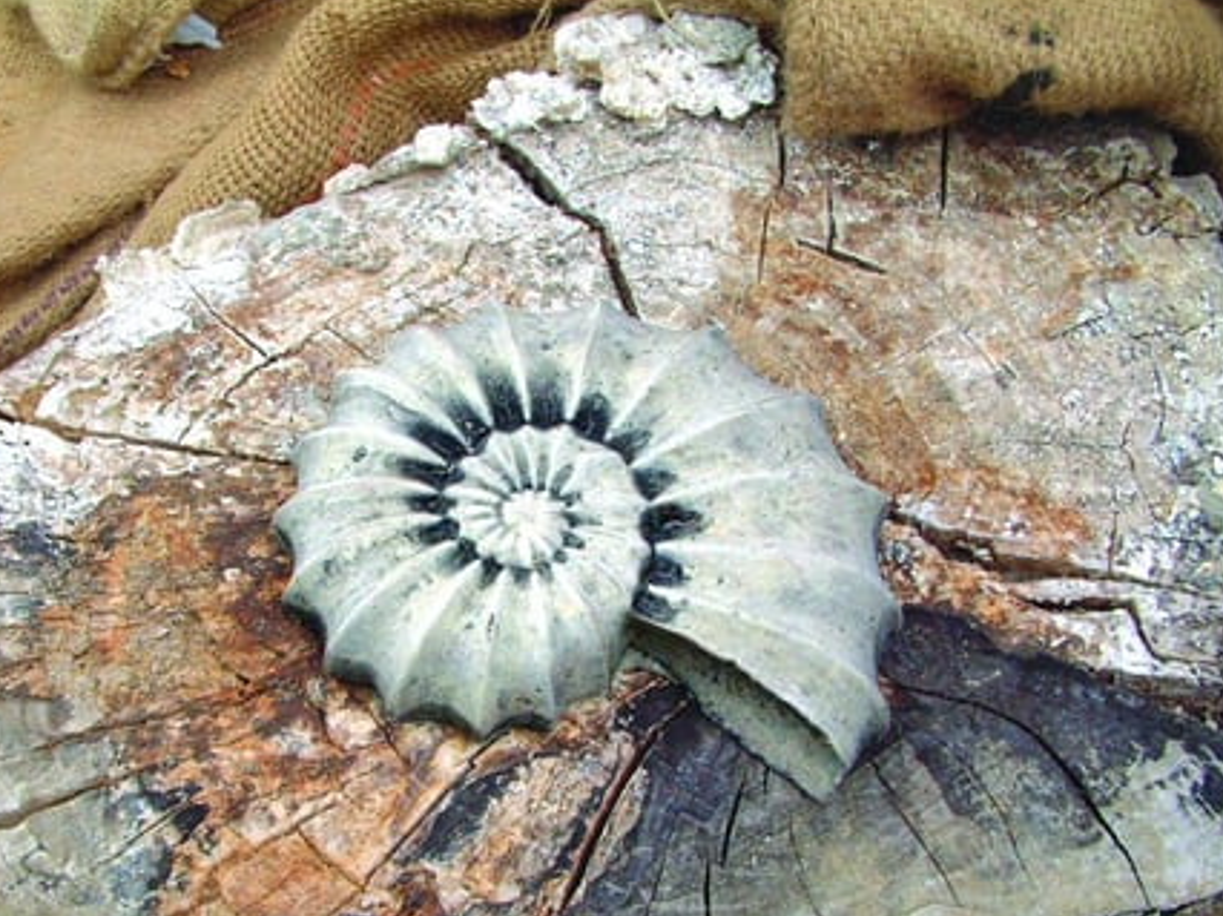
Question: How long do you think the stone ammonite sculpture is? Give it in feet. Roughly is fine. Digits only.
Answer: 1

Question: What's the z-distance of the stone ammonite sculpture from the camera? Give it in feet. Roughly is fine. Digits only.
Answer: 4

